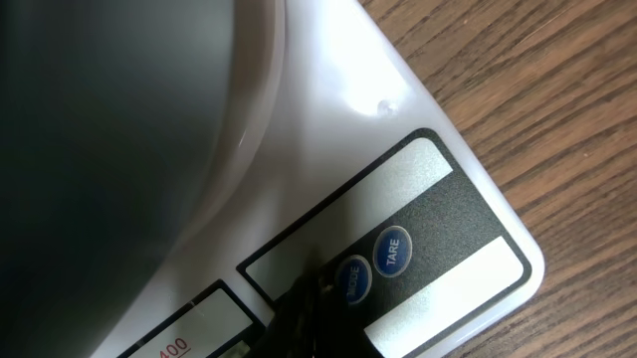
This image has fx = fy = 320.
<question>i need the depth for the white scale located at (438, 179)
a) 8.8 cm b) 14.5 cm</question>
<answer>a</answer>
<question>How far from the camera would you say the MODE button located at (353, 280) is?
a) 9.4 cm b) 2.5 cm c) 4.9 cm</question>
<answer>a</answer>
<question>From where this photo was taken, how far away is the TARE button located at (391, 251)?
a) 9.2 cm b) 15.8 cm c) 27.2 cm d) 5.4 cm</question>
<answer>a</answer>
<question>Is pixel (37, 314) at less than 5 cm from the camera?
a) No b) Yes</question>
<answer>a</answer>
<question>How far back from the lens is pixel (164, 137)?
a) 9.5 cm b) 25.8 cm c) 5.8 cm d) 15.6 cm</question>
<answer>a</answer>
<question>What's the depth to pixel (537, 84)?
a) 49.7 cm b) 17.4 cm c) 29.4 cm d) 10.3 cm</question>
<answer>d</answer>
